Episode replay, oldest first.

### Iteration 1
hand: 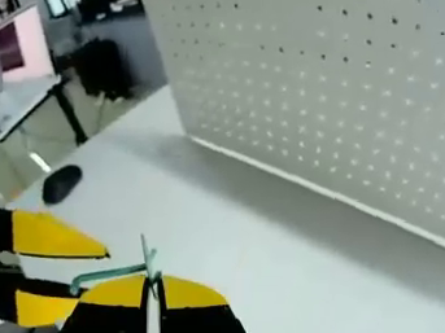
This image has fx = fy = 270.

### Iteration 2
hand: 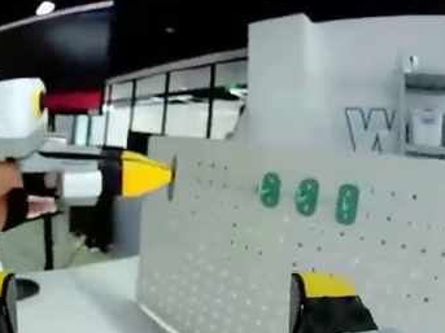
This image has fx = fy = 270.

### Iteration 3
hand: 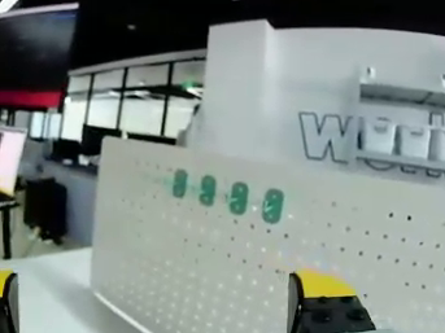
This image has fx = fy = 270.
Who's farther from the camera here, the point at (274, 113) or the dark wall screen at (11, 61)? point at (274, 113)
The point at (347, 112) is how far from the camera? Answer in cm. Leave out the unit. 252.4
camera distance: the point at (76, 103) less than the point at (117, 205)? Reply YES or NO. NO
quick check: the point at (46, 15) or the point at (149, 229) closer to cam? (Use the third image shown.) point at (149, 229)
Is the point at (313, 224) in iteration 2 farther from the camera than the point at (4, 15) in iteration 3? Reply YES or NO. NO
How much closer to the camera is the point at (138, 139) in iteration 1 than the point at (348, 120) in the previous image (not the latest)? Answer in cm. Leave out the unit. 195.3
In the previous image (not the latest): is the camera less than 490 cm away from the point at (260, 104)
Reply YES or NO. YES
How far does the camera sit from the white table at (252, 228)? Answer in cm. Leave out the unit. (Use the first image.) 37.2
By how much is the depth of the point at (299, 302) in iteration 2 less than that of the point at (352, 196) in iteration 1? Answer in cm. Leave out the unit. 27.5
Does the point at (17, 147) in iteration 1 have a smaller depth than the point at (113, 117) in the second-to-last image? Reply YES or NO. YES
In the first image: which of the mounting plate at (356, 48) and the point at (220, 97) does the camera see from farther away point at (220, 97)
